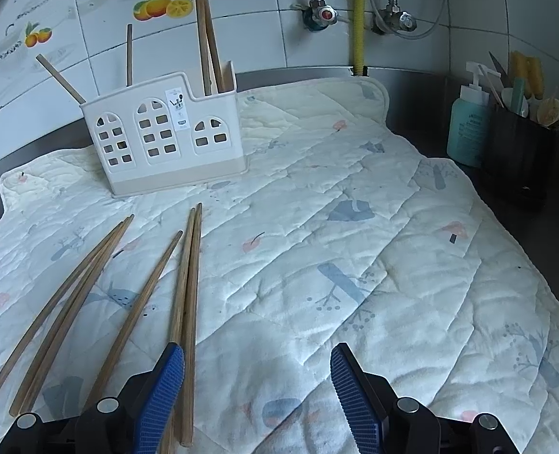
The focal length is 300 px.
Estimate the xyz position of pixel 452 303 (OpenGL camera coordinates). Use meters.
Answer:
(0.120, -0.047, -0.173)

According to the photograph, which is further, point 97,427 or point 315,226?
point 315,226

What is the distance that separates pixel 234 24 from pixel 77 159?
0.357m

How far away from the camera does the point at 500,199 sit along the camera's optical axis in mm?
305

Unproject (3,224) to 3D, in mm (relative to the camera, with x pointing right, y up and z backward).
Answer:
(-526, 33, -384)

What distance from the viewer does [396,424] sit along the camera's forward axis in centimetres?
6.4

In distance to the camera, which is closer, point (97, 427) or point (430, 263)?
point (97, 427)

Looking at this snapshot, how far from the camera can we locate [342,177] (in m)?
0.331

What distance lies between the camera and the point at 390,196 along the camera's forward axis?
0.944 feet

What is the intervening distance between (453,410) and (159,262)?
0.781ft

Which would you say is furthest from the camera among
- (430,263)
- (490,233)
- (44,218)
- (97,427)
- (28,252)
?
(44,218)

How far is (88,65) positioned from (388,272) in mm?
553

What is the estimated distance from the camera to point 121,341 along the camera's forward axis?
0.166 metres

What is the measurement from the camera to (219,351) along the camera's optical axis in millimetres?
162

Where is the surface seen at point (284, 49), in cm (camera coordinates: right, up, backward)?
(1.5, 30.2, -43.6)

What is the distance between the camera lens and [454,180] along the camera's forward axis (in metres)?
0.297

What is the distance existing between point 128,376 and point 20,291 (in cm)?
20.1

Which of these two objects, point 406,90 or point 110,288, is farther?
point 406,90

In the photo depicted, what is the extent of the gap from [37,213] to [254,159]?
1.233 feet

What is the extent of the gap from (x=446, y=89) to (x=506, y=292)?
1.461 feet

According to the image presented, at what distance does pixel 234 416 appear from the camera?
12.8cm

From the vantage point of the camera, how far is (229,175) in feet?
1.184

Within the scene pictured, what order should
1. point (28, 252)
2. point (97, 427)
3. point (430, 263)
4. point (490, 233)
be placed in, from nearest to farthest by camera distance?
point (97, 427) → point (430, 263) → point (490, 233) → point (28, 252)
